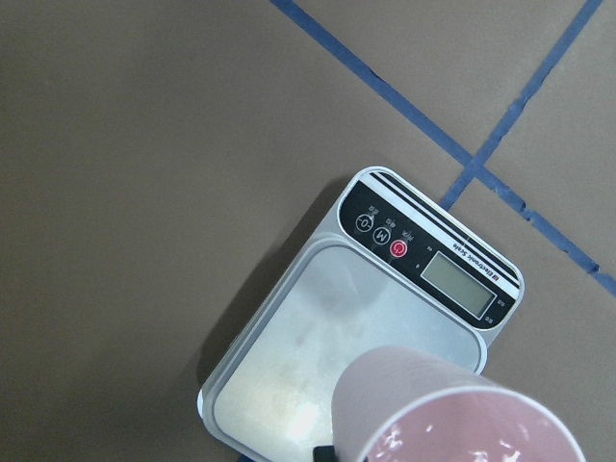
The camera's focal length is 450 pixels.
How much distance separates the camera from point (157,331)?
roughly 303 mm

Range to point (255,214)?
roughly 304 mm

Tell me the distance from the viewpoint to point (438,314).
roughly 295 mm

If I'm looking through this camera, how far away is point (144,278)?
roughly 299 mm

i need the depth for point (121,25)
roughly 286 mm

